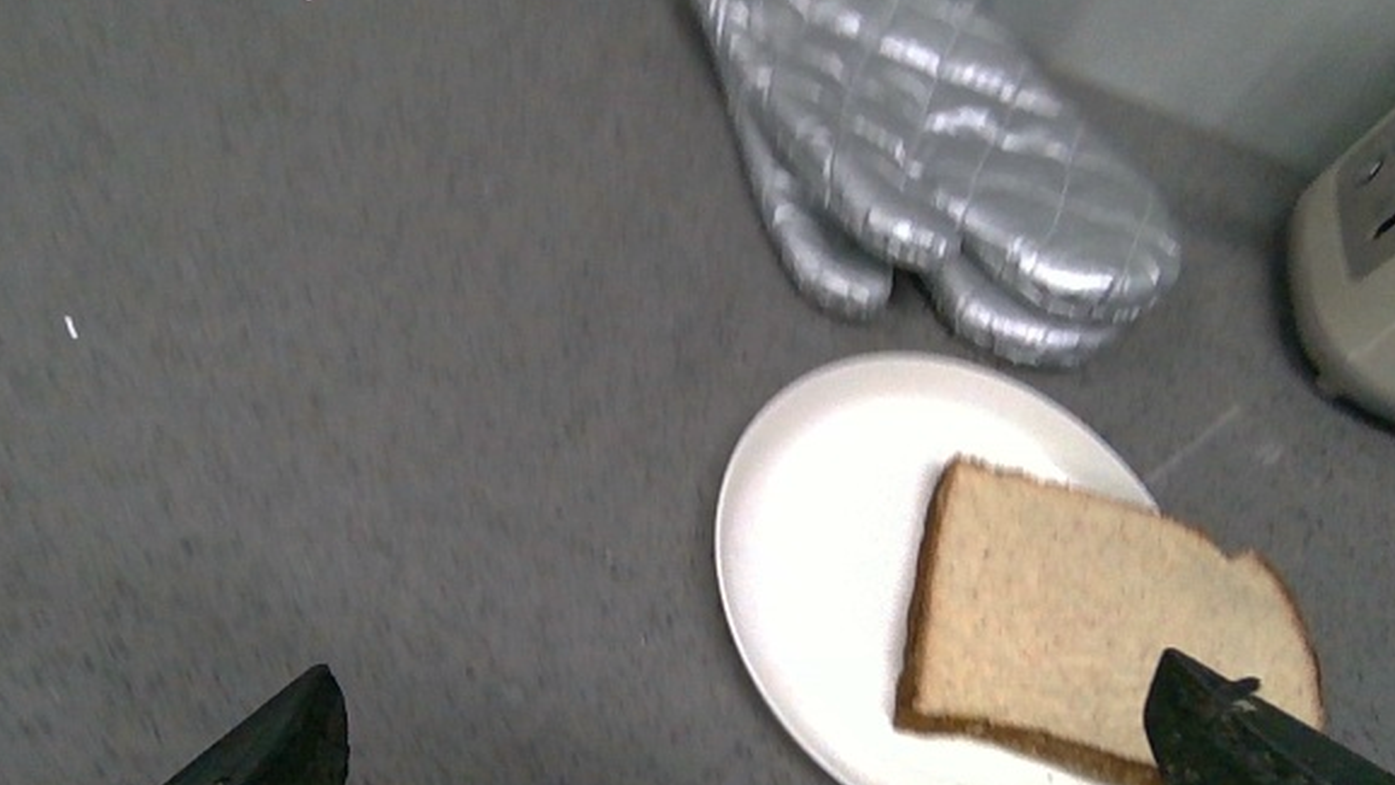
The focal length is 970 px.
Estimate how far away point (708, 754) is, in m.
0.30
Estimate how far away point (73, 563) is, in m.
0.29
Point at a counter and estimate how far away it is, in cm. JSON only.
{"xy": [312, 286], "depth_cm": 36.3}
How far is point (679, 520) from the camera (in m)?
0.35
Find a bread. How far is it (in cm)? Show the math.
Pixel: (1082, 624)
Edges: (915, 587), (1320, 696)
Size in the image = sqrt((1320 - 915)^2 + (696 - 587)^2) = 419 px
Real size ≈ 14.2 cm
Depth = focal length * real size / size in the image = 970 * 14.2 / 419 = 32.9 cm
